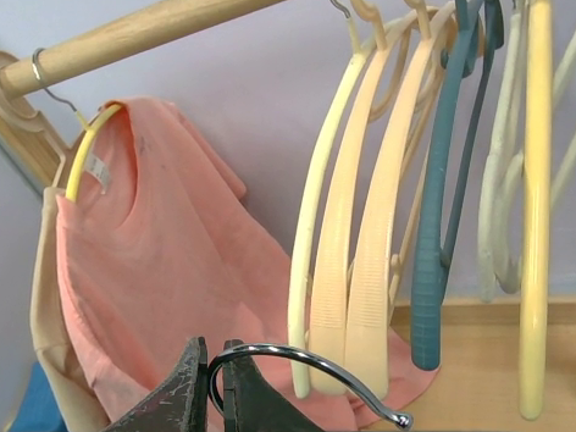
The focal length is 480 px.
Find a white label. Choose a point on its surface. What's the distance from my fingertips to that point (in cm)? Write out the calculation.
Where the fingertips would meet: pixel (220, 353), depth ≈ 14.9 cm
White label: pixel (95, 167), depth ≈ 47.1 cm
Ahead = object depth - fingertip depth = 47.1 - 14.9 = 32.2 cm
Right of the fingertips ≈ -13.2 cm
Down from the fingertips ≈ -13.9 cm
Distance = √(ahead² + right² + down²) = √(32.2² + (-13.2)² + (-13.9)²) = 37.5 cm
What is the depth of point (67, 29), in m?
0.663
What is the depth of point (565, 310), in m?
0.638
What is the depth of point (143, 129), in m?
0.549
